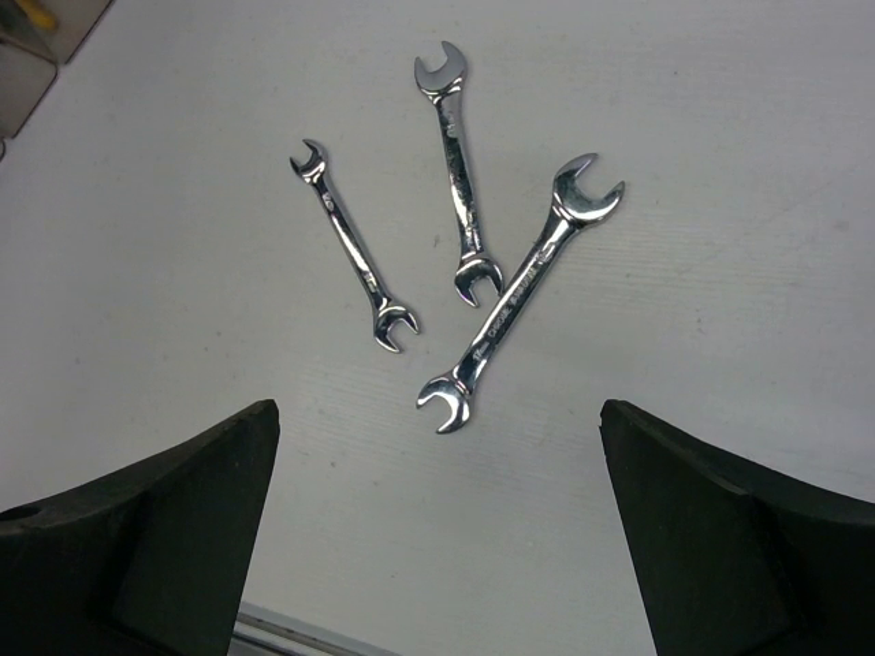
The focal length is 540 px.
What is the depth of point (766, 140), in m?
0.276
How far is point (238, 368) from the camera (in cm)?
36.9
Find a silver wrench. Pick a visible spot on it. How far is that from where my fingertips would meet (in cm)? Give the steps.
Where the fingertips would meet: pixel (437, 416), depth ≈ 14.9 cm
Silver wrench: pixel (442, 85), depth ≈ 32.1 cm
Ahead = object depth - fingertip depth = 32.1 - 14.9 = 17.2 cm
Right of the fingertips ≈ 0.1 cm
Down from the fingertips ≈ -17.1 cm
Distance = sqrt(ahead^2 + right^2 + down^2) = sqrt(17.2^2 + 0.1^2 + (-17.1)^2) = 24.3 cm
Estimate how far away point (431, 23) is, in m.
0.325
